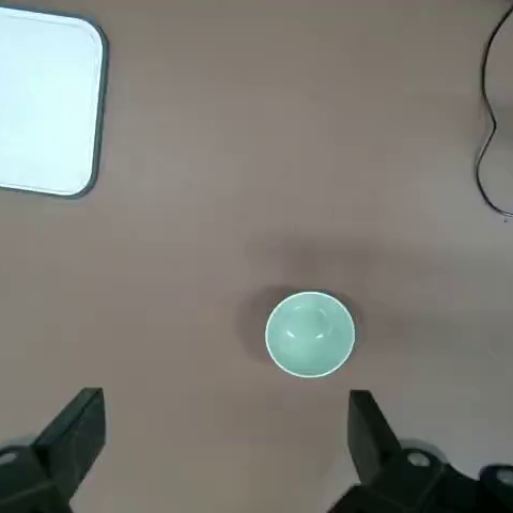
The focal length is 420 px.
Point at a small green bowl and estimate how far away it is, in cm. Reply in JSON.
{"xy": [309, 328], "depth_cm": 59.4}
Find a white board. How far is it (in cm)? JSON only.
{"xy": [5, 82], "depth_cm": 57.0}
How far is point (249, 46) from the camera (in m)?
0.563
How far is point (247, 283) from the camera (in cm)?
60.6
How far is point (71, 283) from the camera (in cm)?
61.1
